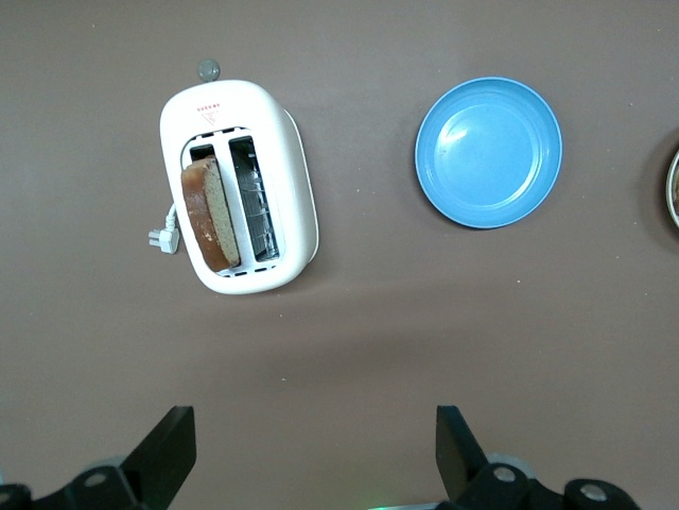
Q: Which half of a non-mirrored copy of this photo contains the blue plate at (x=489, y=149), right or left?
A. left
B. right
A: B
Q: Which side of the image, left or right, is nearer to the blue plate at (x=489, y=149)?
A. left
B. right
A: B
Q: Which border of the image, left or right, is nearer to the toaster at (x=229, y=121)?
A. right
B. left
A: B
